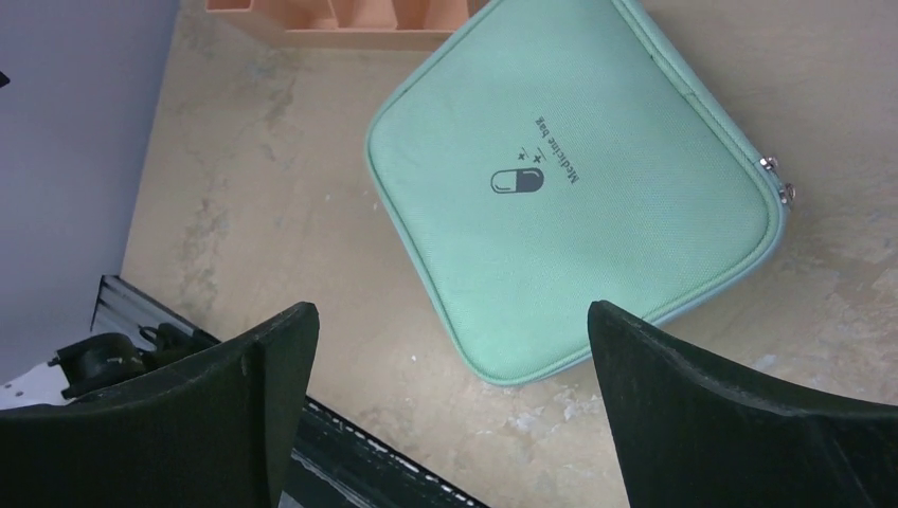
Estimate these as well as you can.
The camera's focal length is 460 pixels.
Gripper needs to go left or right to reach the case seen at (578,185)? Right.
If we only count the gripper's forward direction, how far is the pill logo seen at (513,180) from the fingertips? 16.5 cm.
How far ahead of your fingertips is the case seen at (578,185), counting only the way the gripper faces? 14.5 cm.
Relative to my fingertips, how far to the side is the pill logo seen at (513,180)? Right by 4.1 cm.
